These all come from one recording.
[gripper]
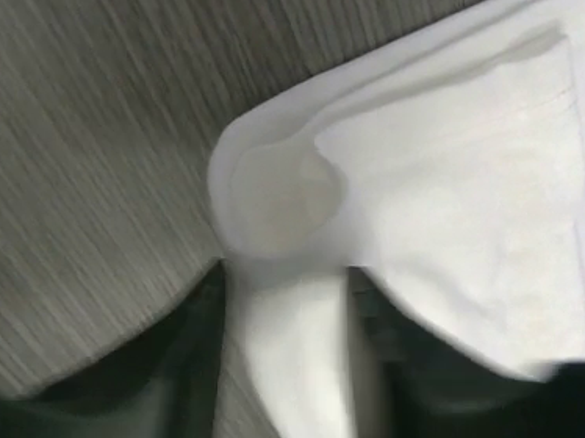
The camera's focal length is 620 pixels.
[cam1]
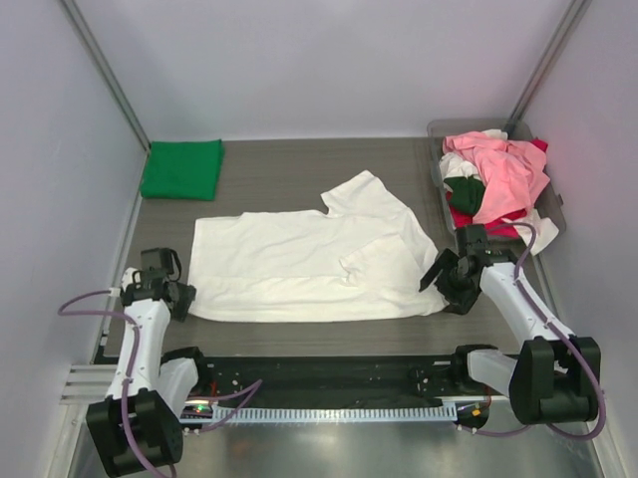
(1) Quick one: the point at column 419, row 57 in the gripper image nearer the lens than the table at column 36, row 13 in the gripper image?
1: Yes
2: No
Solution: 2: No
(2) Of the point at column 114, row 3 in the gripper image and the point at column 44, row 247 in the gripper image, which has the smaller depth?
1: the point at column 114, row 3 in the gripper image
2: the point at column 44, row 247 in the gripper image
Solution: 1: the point at column 114, row 3 in the gripper image
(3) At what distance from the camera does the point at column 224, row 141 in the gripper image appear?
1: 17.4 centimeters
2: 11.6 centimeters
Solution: 1: 17.4 centimeters
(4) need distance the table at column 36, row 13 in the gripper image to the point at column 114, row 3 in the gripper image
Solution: 1.9 centimeters
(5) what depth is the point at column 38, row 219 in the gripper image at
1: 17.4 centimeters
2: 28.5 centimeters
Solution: 1: 17.4 centimeters
